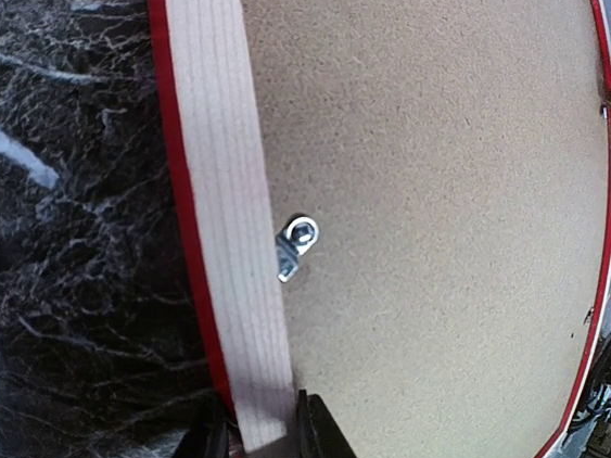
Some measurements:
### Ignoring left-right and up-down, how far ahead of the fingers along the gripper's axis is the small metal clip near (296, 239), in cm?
about 1.8 centimeters

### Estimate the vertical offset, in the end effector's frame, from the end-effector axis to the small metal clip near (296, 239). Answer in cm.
4.4 centimeters up

